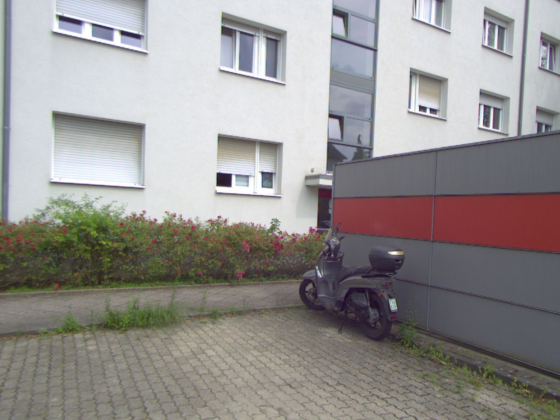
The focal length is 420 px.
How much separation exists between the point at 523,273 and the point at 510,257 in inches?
7.7

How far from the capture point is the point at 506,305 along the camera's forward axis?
164 inches

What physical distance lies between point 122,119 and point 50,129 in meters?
1.36

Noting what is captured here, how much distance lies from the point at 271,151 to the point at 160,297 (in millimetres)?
5393

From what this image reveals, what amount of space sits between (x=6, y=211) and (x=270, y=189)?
5741 millimetres

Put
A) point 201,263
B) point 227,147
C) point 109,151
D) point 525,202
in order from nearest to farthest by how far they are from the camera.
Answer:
point 525,202 < point 201,263 < point 109,151 < point 227,147

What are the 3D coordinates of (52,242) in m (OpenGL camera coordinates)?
(-3.71, -0.53, -7.07)

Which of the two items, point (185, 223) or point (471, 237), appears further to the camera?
point (185, 223)

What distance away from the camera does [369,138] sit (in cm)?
1236

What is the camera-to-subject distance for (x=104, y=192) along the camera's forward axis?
358 inches

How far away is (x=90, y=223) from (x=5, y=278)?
1704 millimetres

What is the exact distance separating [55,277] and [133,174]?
286 cm

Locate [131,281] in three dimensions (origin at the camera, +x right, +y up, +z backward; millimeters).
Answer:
(-2761, -1293, -7965)

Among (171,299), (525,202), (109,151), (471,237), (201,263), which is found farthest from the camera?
(109,151)

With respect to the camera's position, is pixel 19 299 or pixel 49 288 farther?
pixel 49 288

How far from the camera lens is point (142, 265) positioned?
9430mm

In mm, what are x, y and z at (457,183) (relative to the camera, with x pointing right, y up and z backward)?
(2101, 296, -4849)

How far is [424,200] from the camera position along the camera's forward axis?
5.18 metres

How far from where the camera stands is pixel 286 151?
11.1 meters

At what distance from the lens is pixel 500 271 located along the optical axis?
422 centimetres

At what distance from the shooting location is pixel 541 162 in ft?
12.8

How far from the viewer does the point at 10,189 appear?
27.5 ft

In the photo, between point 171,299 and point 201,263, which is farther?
point 201,263
